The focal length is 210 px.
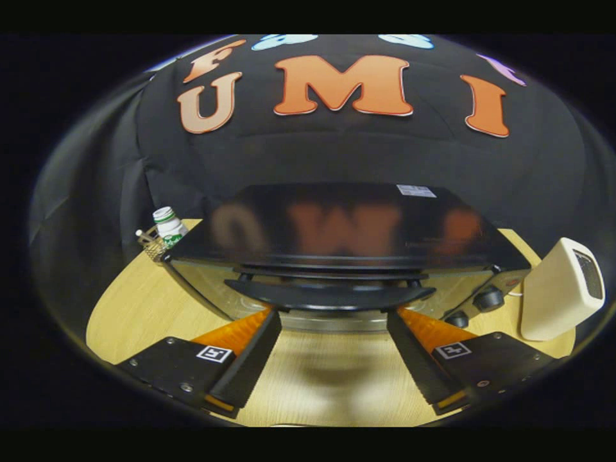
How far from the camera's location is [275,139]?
0.487 m

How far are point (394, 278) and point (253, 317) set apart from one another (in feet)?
0.336

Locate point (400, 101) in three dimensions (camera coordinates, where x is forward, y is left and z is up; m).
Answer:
(0.358, -0.196, 0.347)

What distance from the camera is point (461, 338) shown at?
0.074 m

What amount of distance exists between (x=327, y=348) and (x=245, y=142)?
564 millimetres

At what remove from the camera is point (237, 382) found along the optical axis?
0.212 ft

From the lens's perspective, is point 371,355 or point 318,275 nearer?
point 318,275

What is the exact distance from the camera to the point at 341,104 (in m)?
0.396

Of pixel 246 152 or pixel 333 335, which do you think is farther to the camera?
pixel 246 152

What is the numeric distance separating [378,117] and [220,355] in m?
0.528

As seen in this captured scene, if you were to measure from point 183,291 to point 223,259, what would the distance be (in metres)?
0.299

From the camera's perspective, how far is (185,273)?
0.174 meters

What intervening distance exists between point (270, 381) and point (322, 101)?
604 mm

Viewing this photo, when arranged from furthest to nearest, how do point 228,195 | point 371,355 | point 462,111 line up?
point 228,195, point 462,111, point 371,355

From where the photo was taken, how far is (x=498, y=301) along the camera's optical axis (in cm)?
12.4

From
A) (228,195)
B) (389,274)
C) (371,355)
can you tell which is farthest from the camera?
(228,195)

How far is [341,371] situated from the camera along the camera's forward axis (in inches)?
8.01

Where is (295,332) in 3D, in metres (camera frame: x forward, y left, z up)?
(0.268, 0.022, -0.164)

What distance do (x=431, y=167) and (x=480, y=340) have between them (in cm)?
50.3

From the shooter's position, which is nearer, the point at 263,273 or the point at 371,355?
the point at 263,273

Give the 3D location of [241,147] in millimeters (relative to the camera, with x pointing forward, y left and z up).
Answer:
(521, 189, 262)

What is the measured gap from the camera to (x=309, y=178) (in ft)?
1.765

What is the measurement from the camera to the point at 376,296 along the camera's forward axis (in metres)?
0.123
